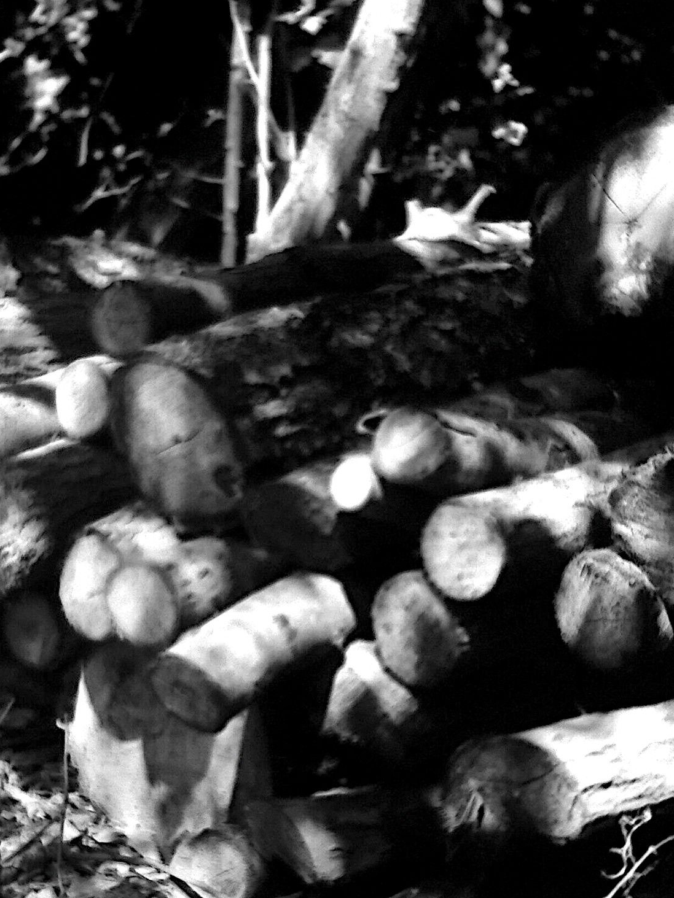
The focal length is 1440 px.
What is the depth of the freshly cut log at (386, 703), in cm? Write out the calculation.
Edges: (332, 682), (444, 738)
Physical size ≈ 23.7 cm
Apparent size = √((444 - 332)² + (738 - 682)²) = 125 px
Distance from the camera = focal length · physical size / apparent size = 1440 · 23.7 / 125 = 273.0 cm
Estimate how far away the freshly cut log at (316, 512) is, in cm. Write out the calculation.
Edges: (252, 539), (426, 493)
Physical size ≈ 34.0 cm
Apparent size = √((426 - 252)² + (539 - 493)²) = 180 px
Distance from the camera = focal length · physical size / apparent size = 1440 · 34.0 / 180 = 272.0 cm
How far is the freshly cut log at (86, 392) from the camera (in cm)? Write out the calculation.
Edges: (86, 357), (86, 438)
Physical size ≈ 16.7 cm
Apparent size = 438 - 357 = 81 px
Distance from the camera = focal length · physical size / apparent size = 1440 · 16.7 / 81 = 296.9 cm
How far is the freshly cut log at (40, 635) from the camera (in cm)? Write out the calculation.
Edges: (14, 596), (55, 668)
Physical size ≈ 17.4 cm
Apparent size = √((55 - 14)² + (668 - 596)²) = 83 px
Distance from the camera = focal length · physical size / apparent size = 1440 · 17.4 / 83 = 301.9 cm
